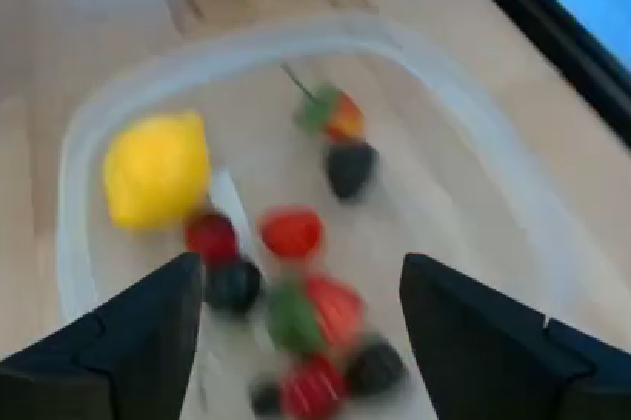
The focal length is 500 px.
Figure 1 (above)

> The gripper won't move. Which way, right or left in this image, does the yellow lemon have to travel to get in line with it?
Right
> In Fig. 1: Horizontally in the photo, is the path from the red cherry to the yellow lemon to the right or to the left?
Left
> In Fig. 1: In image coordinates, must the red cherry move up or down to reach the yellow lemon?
Up
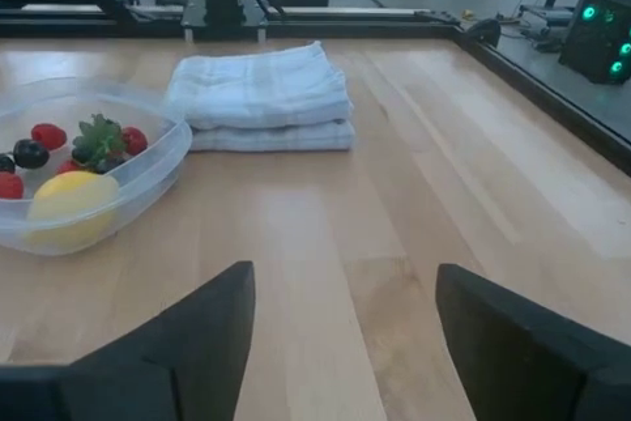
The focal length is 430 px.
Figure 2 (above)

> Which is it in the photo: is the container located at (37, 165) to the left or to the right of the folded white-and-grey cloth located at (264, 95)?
Left
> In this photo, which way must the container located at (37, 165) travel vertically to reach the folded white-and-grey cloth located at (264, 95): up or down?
Up
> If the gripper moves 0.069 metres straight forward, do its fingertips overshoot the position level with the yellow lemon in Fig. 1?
No
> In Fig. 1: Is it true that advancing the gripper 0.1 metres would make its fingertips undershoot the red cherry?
No
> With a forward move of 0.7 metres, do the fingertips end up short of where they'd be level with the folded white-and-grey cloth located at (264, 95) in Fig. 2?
No
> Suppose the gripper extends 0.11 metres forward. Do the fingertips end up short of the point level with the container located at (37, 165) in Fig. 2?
Yes
